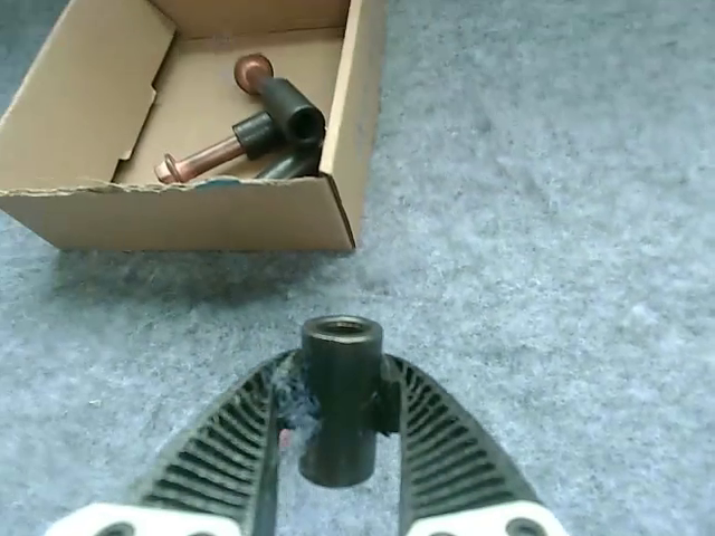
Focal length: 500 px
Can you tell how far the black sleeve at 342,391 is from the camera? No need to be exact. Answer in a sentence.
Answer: The black sleeve at 342,391 is at a depth of 0.11 m.
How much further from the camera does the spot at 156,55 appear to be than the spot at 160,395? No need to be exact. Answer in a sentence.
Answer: The depth of the spot at 156,55 minus the depth of the spot at 160,395 comes out to 0.09 m.
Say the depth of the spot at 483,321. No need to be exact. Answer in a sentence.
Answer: The spot at 483,321 has a depth from the camera of 0.19 m.
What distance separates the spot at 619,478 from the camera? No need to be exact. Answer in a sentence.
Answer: The range from the camera to the spot at 619,478 is 0.16 m.
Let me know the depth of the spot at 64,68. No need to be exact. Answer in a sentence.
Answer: By my estimate, the spot at 64,68 is 0.24 m from the camera.
